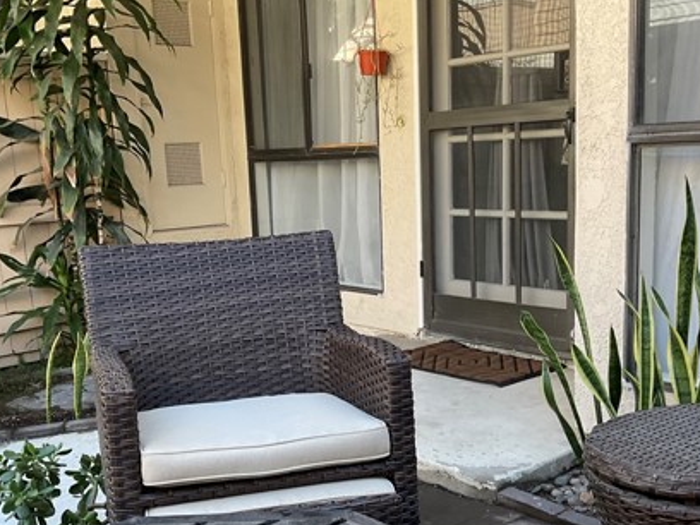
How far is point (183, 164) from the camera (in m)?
5.578
